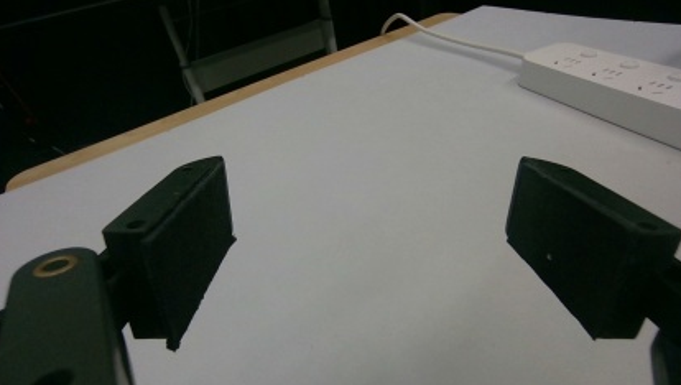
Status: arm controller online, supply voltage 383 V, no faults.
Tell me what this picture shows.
Two dark gripper fingers are open over a pale tabletop with a wooden edge, and a white power strip with a cable sits at the upper right.
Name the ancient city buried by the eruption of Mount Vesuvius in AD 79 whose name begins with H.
Herculaneum
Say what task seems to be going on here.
Unclear; the open gripper holds nothing
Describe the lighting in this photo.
The light is dim, with the background almost black and the tabletop a muted grey-white.
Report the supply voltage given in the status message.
383 V
quick q: the surface at x=410, y=129 farther from cam than the surface at x=635, y=249? Yes or no?
yes
which is nearer, the surface at x=58, y=311 or the strip located at x=620, y=81
surface at x=58, y=311
